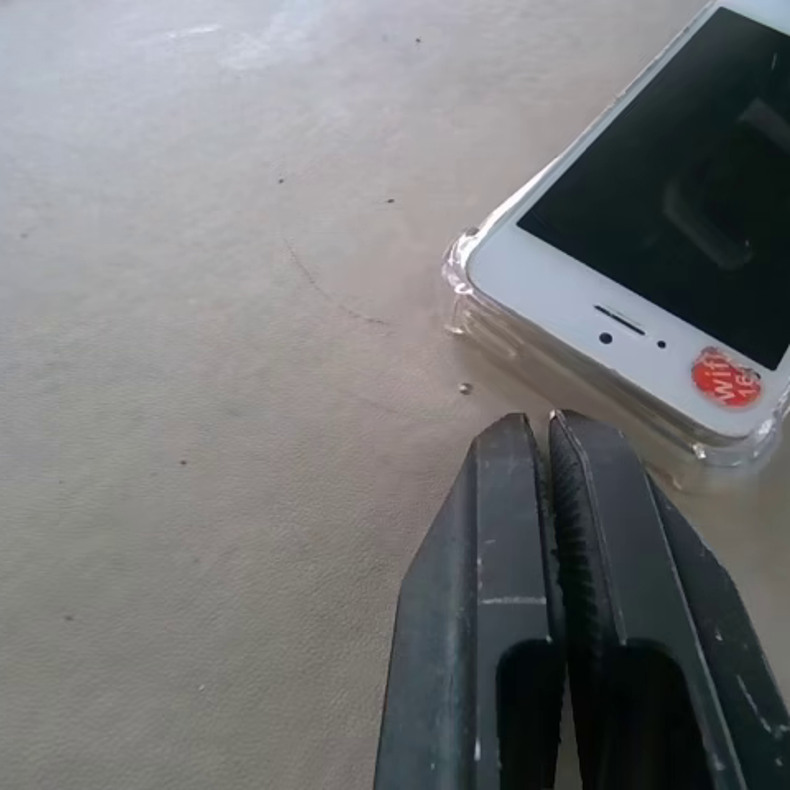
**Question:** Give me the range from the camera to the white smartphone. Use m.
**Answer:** 0.113 m

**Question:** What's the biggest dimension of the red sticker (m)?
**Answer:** 0.010 m

